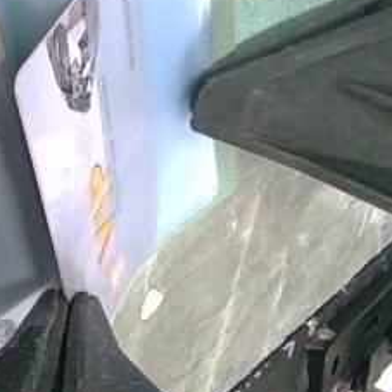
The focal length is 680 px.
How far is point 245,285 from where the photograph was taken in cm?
26.0

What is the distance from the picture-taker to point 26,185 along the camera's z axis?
0.458 feet

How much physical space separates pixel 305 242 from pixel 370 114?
0.123 meters

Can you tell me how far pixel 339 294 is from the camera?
0.335m

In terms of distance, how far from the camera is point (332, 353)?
32.8 centimetres

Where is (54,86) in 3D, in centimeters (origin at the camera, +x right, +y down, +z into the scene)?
(-2.7, -2.1, 12.8)

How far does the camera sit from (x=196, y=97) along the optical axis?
0.624 ft

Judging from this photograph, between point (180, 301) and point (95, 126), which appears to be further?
point (180, 301)

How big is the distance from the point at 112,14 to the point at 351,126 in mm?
65

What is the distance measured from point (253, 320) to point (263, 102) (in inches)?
5.03

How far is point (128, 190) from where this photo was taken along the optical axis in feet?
0.540

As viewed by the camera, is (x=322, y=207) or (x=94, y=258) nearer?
(x=94, y=258)

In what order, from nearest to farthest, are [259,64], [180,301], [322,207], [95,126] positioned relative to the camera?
[95,126] < [259,64] < [180,301] < [322,207]

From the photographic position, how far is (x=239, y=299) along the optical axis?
260mm

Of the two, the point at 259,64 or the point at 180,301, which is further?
the point at 180,301

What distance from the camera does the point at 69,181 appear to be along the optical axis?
0.453ft

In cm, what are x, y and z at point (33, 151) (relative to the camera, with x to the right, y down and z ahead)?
(-3.0, -0.8, 12.5)

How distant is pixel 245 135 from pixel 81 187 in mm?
48

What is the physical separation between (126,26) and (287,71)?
1.60 inches

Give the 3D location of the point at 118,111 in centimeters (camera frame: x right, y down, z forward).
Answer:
(-1.8, -1.9, 15.2)

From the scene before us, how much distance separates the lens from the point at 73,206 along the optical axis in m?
0.141

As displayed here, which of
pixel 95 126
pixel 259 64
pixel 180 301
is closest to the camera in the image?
pixel 95 126

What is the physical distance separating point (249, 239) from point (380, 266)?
0.136 meters
